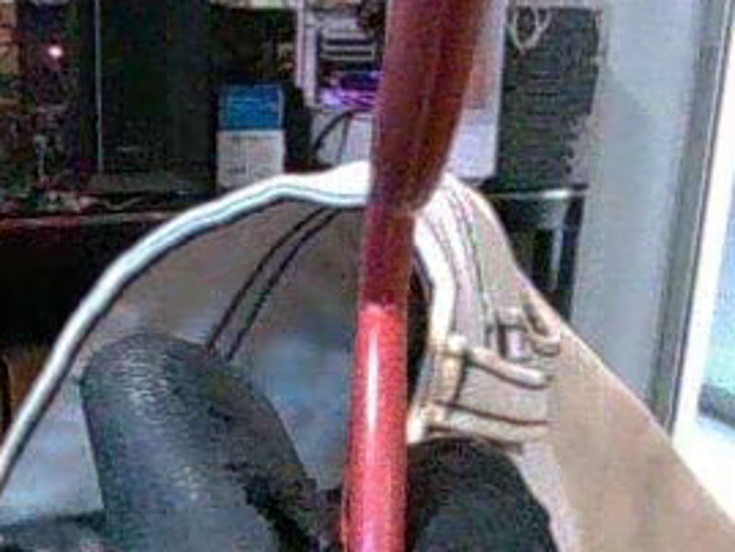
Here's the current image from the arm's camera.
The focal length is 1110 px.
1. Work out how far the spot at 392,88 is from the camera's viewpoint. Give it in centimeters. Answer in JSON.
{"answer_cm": 7.2}
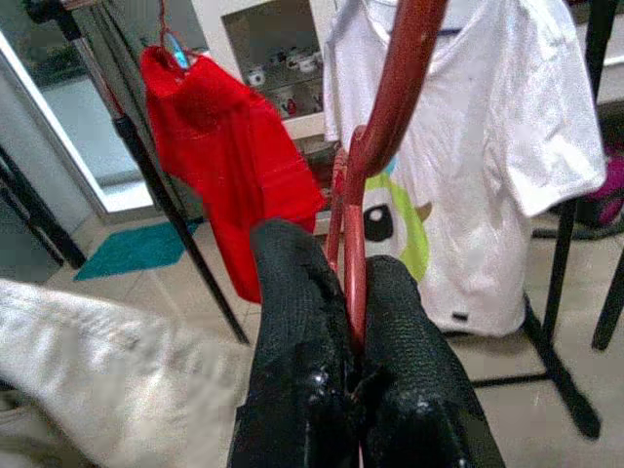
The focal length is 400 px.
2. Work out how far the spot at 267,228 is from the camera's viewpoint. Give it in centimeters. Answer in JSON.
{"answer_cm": 9.1}
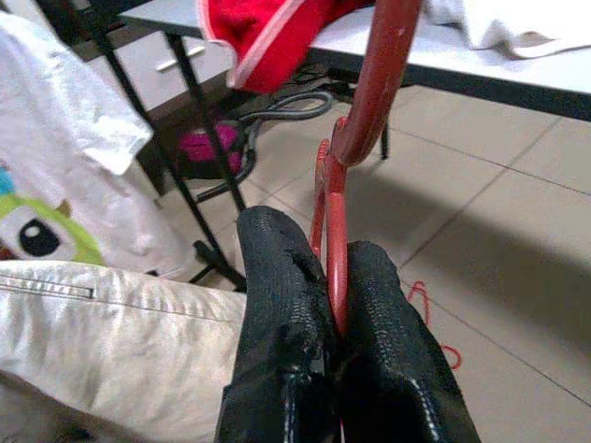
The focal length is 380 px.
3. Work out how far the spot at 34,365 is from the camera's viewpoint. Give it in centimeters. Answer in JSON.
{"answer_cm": 29.1}
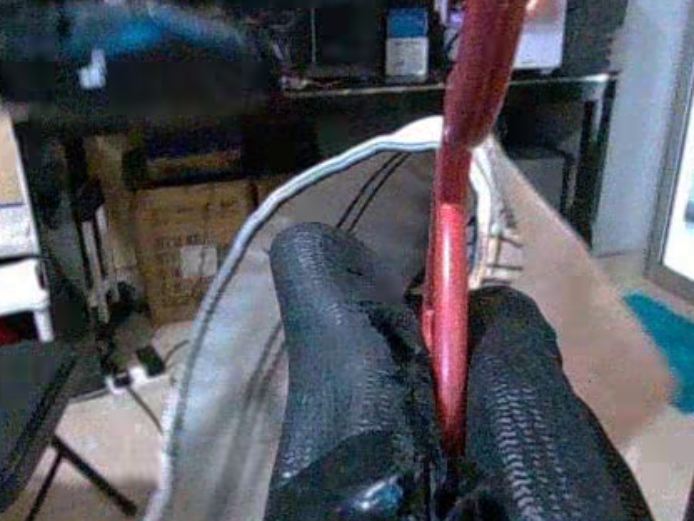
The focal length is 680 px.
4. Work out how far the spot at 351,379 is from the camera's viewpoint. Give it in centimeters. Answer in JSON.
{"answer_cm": 6.4}
